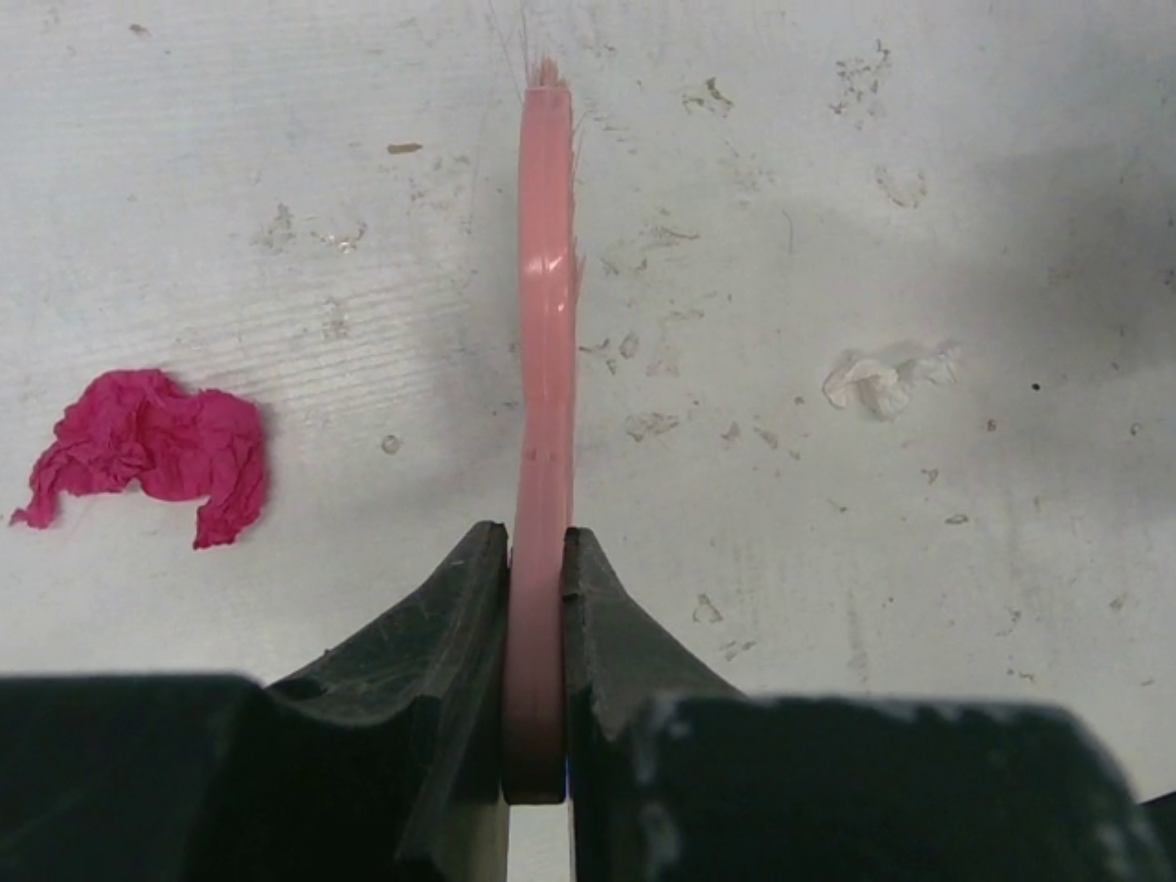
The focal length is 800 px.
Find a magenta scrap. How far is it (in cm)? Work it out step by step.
Position in the image: (149, 451)
Edges: (52, 443), (267, 470)
Apparent span = √((267 − 52)² + (470 − 443)²) = 217 px
True span ≈ 7.1 cm
Depth = focal length × true span ÷ apparent span = 800 × 7.1 ÷ 217 = 26.2 cm
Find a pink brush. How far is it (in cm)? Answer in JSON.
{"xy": [544, 294], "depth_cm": 15.0}
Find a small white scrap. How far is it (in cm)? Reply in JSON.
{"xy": [884, 377], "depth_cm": 33.9}
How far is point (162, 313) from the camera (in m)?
0.279
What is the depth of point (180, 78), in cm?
27.8
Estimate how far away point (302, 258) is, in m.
0.288
